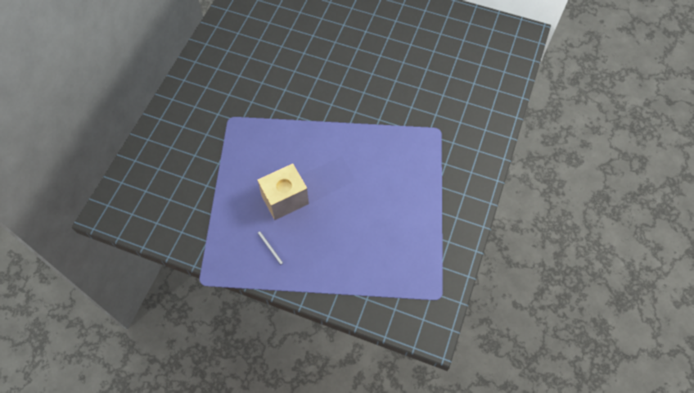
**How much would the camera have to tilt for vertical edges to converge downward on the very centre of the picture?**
~27°.

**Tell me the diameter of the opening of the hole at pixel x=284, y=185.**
~26 millimeters.

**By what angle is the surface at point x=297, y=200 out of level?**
~90°.

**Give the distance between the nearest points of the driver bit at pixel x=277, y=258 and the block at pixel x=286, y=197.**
~31 millimeters.

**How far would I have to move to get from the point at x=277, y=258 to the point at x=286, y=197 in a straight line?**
~100 millimeters.

